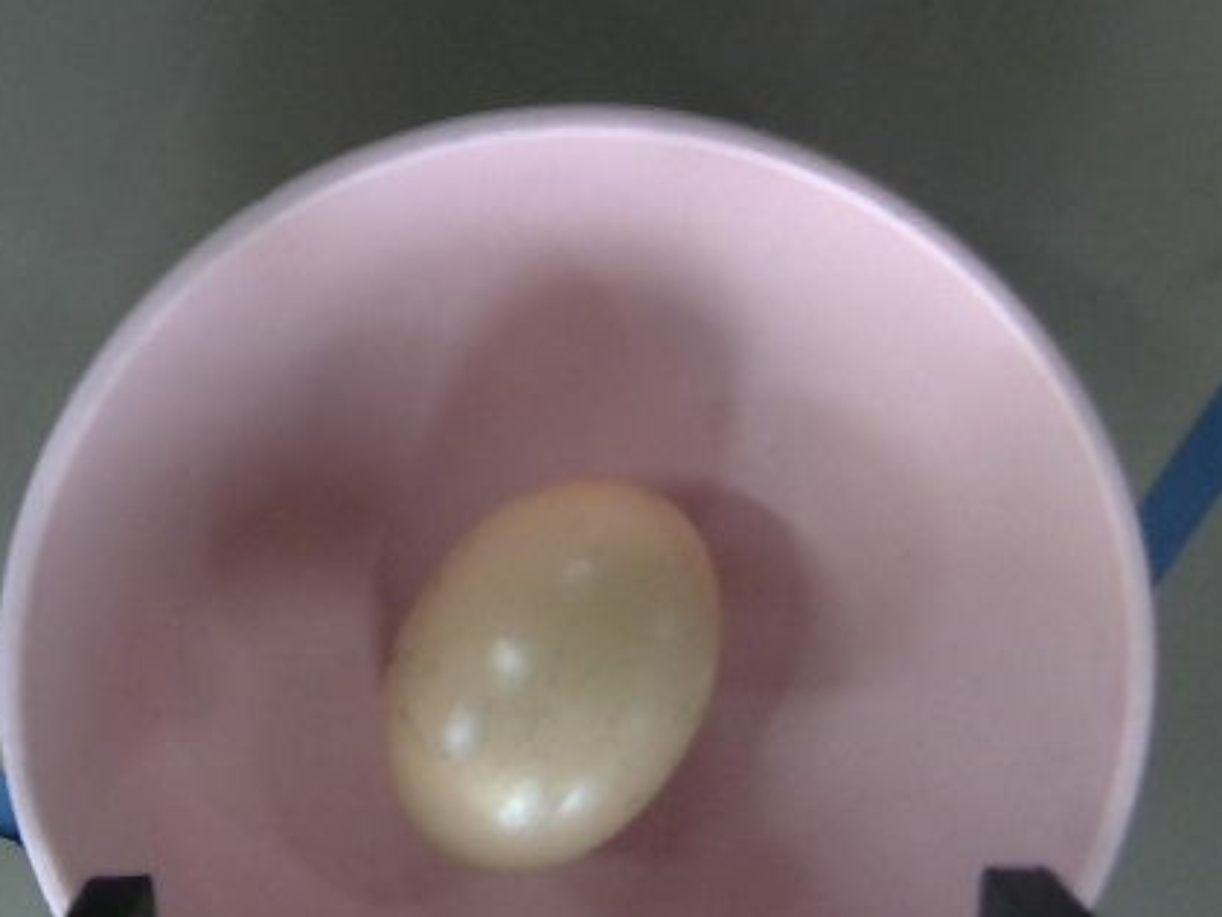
Check this for me: is the egg narrower than 0.02 m? Answer in JSON. Answer: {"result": false}
Up or down: where is the pink bowl located at <493, 307> in the image relative to the egg? Answer in JSON. Answer: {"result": "up"}
